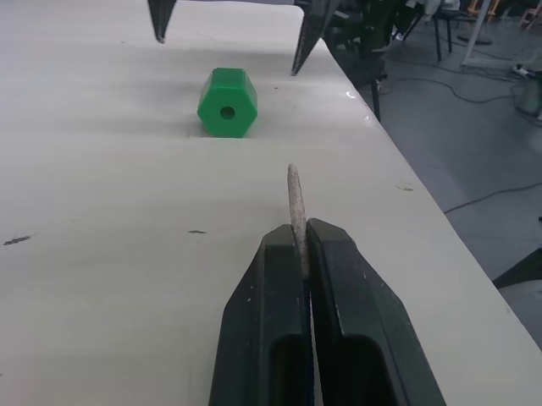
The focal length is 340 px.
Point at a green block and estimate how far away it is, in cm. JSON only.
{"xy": [229, 101], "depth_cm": 16.7}
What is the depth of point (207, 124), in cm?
17.6
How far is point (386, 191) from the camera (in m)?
0.154
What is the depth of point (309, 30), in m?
0.176
